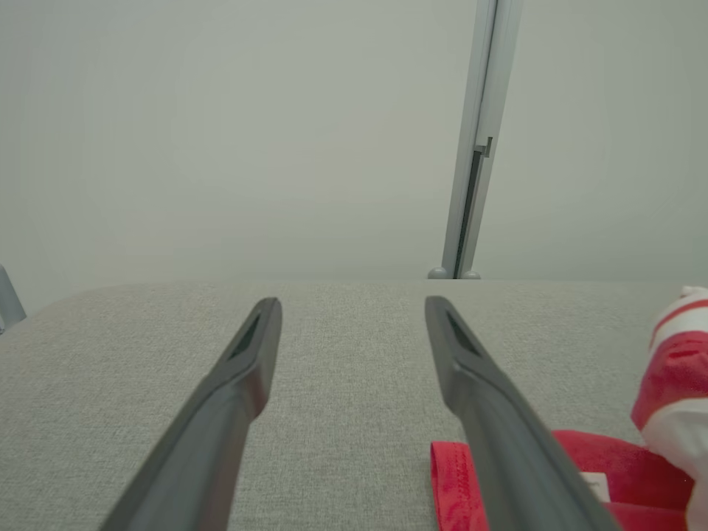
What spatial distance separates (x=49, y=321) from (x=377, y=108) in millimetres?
564

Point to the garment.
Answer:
(694,383)

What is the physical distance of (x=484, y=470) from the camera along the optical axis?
6.5 cm

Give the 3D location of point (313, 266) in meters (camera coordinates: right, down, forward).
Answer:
(-0.083, 0.003, 0.770)

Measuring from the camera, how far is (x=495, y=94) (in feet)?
2.05

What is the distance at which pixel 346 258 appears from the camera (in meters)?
0.76

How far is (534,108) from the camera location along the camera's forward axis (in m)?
0.63

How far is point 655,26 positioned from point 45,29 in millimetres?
1007

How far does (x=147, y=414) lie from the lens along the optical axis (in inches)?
9.49

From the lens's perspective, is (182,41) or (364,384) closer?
(364,384)

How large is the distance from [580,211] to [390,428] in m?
0.67

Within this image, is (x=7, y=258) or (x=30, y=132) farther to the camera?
(x=7, y=258)

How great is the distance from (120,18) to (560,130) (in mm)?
770

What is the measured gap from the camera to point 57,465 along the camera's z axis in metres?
0.21

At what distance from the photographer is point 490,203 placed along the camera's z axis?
2.297ft

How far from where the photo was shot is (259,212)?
28.41 inches

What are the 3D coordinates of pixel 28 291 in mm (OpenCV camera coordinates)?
(-730, 58, 798)

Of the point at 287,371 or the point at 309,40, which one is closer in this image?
the point at 287,371
